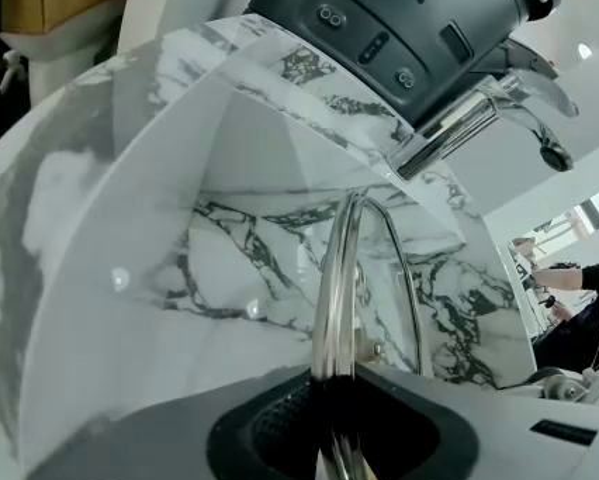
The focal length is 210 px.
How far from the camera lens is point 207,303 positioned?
185 millimetres

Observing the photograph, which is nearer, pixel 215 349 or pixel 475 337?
pixel 215 349

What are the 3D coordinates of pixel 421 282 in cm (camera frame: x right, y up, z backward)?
(23.6, -8.1, -36.6)

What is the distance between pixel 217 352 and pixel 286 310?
82mm

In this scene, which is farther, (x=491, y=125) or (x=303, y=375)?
(x=491, y=125)

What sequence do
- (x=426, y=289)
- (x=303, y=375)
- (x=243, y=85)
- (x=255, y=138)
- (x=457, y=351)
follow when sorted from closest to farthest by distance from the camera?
(x=303, y=375), (x=243, y=85), (x=255, y=138), (x=457, y=351), (x=426, y=289)

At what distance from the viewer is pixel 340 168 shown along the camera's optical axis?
0.659 ft

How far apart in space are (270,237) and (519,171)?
55.9cm

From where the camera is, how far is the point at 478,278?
268mm

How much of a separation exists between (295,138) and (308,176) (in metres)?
0.043

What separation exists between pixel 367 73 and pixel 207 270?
0.556 meters

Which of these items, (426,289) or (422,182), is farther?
(426,289)

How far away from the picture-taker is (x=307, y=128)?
170 millimetres

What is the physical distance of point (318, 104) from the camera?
20.7 cm

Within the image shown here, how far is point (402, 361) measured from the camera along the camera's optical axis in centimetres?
25.6

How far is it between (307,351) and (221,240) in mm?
149

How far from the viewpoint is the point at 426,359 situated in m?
0.284

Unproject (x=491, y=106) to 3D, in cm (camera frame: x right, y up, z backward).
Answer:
(17.9, 13.8, -14.1)

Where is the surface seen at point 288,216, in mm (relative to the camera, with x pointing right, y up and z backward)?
(-13, 30, -264)

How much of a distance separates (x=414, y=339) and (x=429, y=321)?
0.195 ft

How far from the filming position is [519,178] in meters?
0.325

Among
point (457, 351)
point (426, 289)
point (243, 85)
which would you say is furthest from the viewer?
point (426, 289)

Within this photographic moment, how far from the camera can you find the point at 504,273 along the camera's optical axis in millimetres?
233
